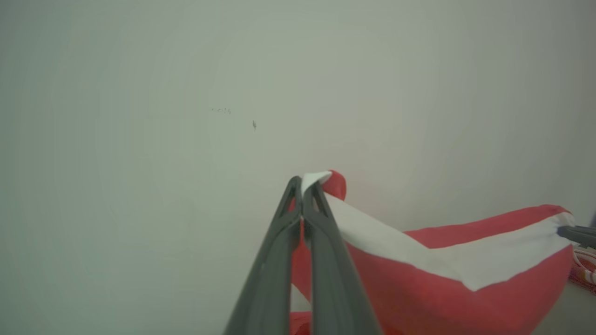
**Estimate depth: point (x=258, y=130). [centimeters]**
~31.2 cm

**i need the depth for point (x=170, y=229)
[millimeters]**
~304 mm

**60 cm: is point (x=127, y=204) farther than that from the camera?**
no

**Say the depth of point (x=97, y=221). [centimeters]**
~27.0 cm

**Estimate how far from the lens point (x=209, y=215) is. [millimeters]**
~318 mm

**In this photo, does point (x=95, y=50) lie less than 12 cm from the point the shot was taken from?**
no

